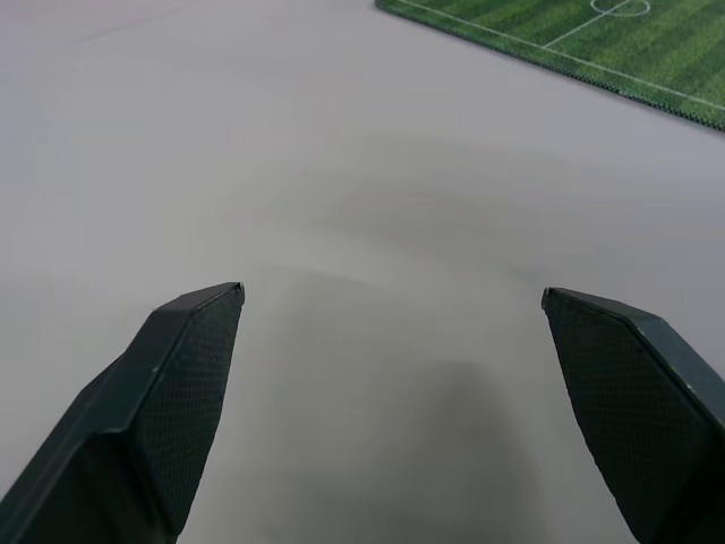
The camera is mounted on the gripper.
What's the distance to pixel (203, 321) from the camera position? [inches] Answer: 3.0 in
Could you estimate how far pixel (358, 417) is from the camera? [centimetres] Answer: 9.9 cm
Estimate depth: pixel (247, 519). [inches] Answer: 3.1 in
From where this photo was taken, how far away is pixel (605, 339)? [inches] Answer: 3.0 in
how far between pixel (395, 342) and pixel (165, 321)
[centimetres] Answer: 5.8 cm
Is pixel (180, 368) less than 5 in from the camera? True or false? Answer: true
